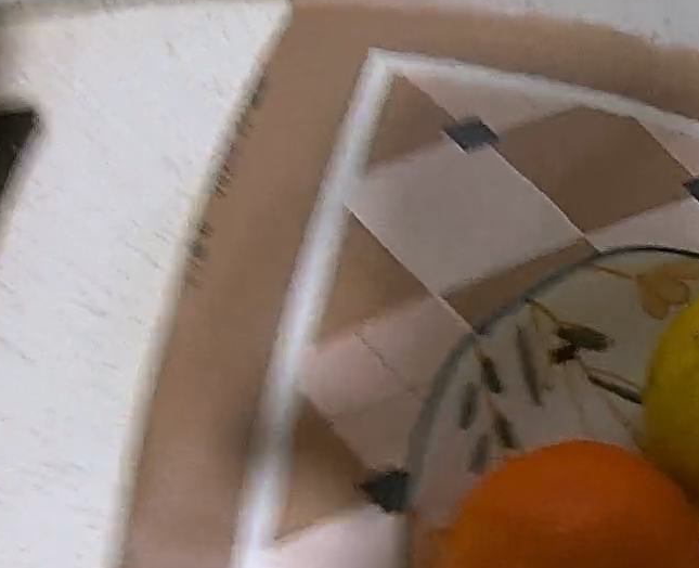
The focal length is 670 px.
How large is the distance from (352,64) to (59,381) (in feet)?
0.476

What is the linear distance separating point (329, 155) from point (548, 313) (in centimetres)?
9.3

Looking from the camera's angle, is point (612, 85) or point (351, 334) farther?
point (612, 85)

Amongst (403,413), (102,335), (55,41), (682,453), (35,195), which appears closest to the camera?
(682,453)

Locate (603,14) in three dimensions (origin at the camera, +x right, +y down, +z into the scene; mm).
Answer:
(84, -104, 220)

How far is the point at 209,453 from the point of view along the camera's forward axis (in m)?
0.192

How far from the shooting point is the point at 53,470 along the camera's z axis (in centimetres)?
19.8

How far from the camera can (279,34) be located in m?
0.243

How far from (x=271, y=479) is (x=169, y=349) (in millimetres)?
53

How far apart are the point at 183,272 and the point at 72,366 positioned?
48 mm

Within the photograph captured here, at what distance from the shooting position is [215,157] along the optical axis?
0.226 m

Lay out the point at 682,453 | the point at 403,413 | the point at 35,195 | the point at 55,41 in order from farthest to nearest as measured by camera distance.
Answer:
the point at 55,41 → the point at 35,195 → the point at 403,413 → the point at 682,453

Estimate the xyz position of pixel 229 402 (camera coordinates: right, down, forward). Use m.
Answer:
(-0.037, 0.034, 0.196)

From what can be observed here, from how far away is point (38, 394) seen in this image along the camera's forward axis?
0.681 ft

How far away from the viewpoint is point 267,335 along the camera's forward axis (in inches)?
7.93

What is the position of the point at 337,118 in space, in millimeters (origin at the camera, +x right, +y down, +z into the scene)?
(-6, -57, 225)

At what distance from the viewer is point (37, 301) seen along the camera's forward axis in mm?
219

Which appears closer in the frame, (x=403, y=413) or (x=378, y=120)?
(x=403, y=413)

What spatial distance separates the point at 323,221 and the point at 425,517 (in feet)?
0.328

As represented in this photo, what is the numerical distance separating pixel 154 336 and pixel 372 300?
70mm

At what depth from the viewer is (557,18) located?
229 millimetres

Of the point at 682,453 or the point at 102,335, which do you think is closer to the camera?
the point at 682,453

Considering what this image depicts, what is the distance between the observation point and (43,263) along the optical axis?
0.734 feet
